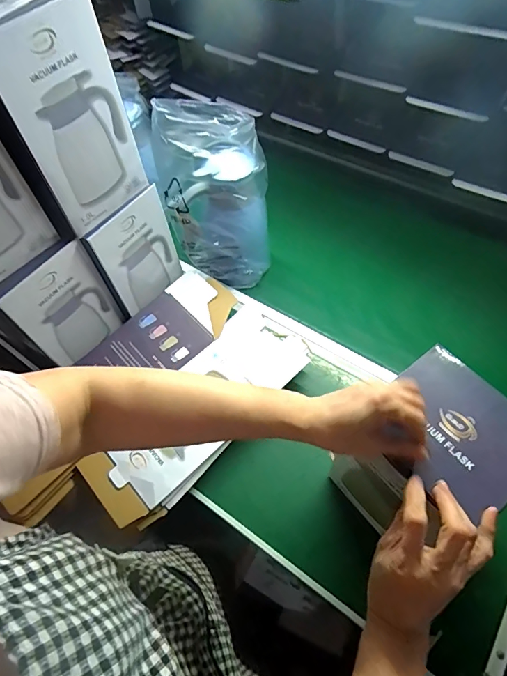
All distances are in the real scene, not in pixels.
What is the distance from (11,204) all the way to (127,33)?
846 millimetres

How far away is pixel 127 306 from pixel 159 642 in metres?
0.589

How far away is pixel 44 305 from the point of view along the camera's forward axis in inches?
24.71

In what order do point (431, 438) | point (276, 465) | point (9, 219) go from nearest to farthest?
point (431, 438) < point (9, 219) < point (276, 465)

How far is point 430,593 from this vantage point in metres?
0.327

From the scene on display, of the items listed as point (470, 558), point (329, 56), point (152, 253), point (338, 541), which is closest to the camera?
point (470, 558)

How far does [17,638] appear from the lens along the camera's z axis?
0.194 m

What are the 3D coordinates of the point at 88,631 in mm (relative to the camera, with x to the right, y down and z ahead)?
(-94, 168, 228)

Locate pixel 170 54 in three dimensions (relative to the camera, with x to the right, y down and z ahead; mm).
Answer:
(-239, -822, 1158)

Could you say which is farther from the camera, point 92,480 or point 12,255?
point 92,480

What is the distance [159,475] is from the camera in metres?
0.627

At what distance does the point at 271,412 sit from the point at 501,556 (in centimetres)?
47.3

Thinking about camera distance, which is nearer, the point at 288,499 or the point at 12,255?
the point at 12,255

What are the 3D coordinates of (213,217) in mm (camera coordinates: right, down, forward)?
(-77, -231, 765)

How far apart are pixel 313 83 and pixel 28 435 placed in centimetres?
100.8

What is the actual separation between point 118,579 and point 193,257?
66.1cm

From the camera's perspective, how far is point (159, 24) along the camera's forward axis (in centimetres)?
102.7

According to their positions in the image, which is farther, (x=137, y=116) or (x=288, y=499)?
(x=137, y=116)

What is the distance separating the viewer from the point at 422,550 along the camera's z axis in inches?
12.65

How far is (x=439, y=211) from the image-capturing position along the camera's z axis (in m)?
0.968

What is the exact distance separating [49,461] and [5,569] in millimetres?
103

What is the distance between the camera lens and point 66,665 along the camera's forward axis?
0.679 feet

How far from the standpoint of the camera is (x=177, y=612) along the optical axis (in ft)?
1.339
